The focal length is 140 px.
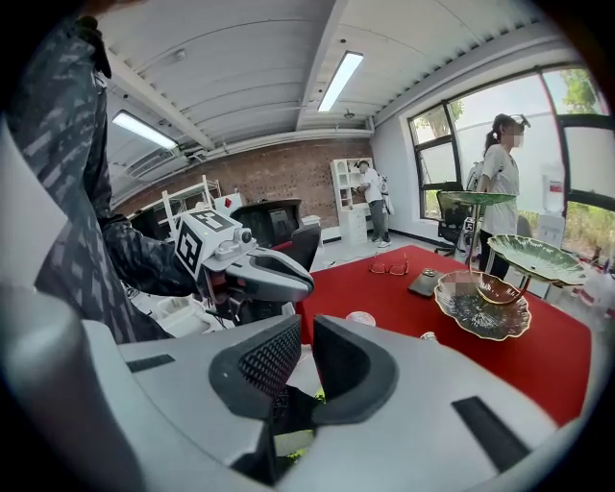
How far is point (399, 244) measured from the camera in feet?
8.945

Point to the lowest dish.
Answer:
(480, 307)

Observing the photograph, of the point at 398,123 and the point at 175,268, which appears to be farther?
the point at 398,123

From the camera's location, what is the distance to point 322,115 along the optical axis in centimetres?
252.9

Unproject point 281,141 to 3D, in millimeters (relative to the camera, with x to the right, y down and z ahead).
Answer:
(-526, -2135, 2681)

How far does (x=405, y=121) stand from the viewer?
221.2cm

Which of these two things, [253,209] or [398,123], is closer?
[253,209]

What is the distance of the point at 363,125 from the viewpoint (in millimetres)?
3055

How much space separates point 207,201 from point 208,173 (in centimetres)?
97.3

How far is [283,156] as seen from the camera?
10.128 feet

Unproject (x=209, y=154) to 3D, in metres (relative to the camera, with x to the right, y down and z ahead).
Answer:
(-2.040, -1.865, 2.435)

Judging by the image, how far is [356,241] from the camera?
321.4 centimetres

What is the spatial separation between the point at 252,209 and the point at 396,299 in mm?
531

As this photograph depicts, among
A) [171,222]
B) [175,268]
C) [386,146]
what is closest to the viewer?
[175,268]

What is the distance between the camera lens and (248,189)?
311.9 cm

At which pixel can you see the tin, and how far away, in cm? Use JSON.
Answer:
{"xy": [360, 318], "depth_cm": 29.9}

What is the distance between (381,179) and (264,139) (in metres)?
2.544

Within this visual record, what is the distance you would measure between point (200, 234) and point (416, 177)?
3789mm

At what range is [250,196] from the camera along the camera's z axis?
3.164 m
